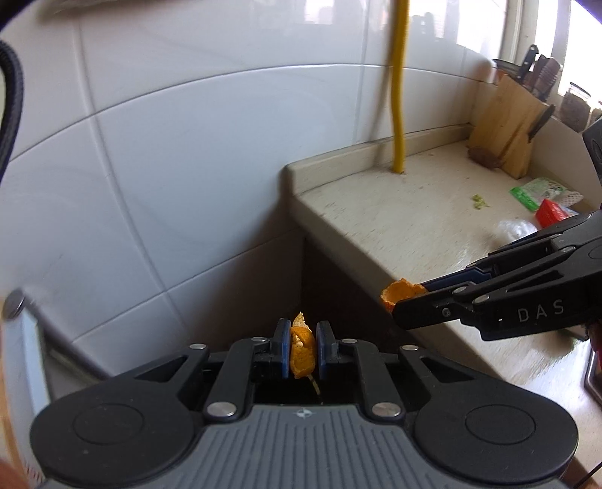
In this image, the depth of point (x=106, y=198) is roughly 8.8 inches.
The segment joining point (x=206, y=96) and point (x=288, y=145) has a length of 4.9 inches.
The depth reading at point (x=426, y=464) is 1.5 inches.
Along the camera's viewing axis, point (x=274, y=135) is 12.0 inches out.
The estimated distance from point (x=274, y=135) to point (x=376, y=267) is 7.5 inches.
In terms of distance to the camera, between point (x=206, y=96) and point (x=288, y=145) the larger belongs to point (x=288, y=145).
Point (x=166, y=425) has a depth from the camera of 1.9 inches.
